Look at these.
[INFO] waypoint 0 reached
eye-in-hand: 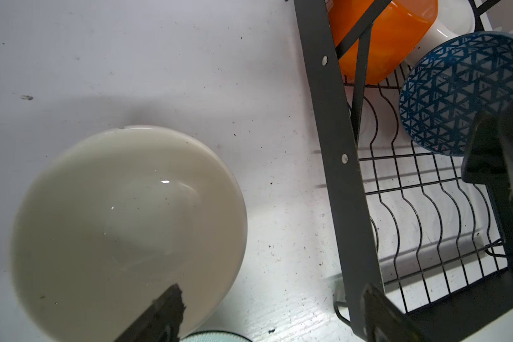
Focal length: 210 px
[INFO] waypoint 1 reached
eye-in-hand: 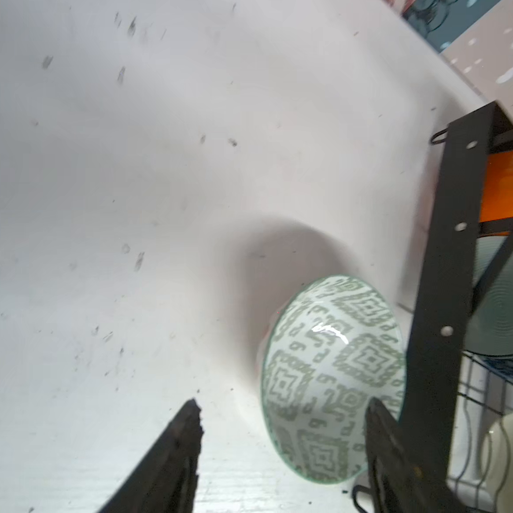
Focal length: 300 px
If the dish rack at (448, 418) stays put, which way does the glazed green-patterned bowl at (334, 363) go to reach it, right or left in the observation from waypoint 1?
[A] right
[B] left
[A]

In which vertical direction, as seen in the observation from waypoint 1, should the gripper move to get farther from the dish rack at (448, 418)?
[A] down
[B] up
[B]

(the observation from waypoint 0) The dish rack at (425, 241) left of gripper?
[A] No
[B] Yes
[A]

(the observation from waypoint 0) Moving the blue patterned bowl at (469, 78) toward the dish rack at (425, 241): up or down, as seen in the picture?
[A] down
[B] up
[A]

